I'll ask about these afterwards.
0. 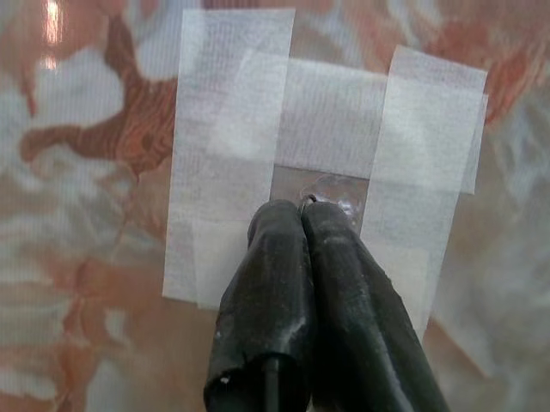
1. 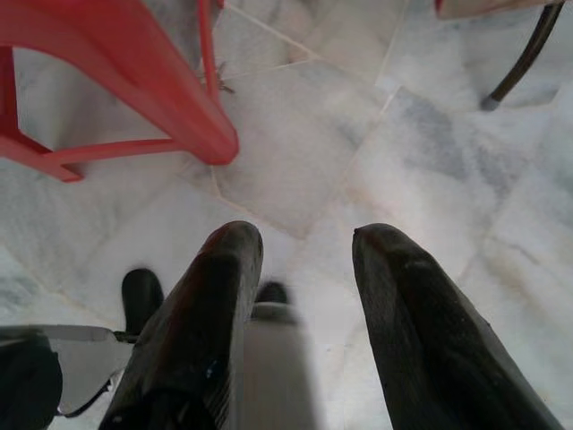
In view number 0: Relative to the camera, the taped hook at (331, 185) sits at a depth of 11.9 cm.
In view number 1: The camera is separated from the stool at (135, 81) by 32.8 cm.
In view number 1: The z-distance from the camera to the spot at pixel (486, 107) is 64.4 cm.
